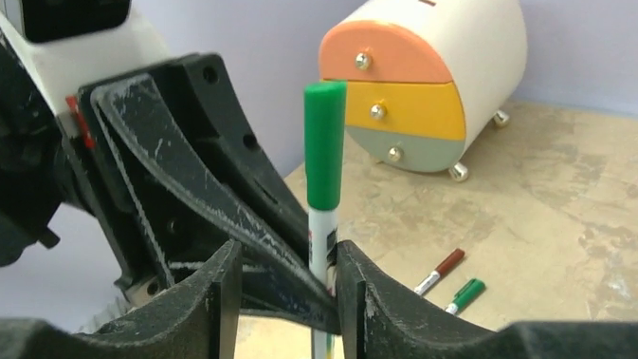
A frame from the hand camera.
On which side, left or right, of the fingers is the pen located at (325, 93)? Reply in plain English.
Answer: For the pen located at (325, 93), it's right.
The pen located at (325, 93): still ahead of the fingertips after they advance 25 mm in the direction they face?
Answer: no
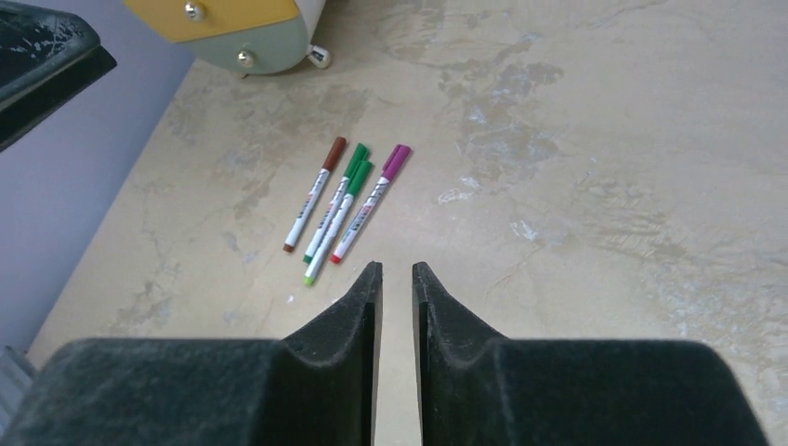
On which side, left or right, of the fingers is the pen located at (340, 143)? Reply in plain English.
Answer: For the pen located at (340, 143), it's left.
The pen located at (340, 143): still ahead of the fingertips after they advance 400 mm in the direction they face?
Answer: no
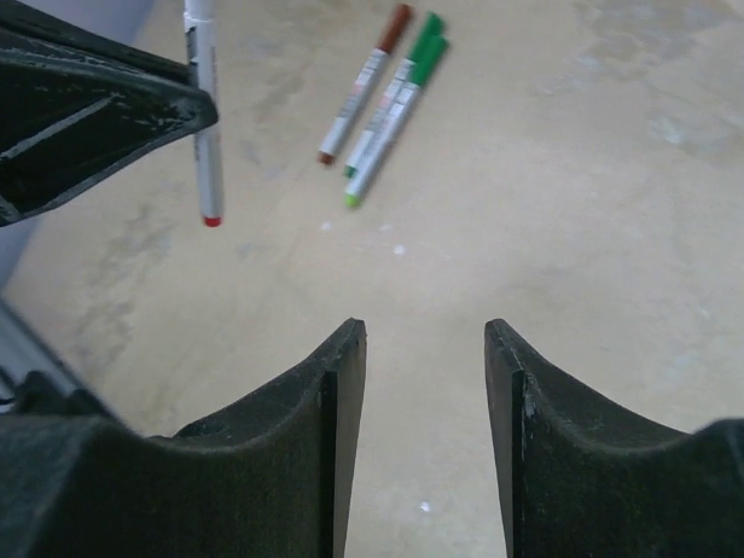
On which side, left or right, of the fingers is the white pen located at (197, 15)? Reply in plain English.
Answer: For the white pen located at (197, 15), it's left.
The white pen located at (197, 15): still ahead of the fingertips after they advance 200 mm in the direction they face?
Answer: no
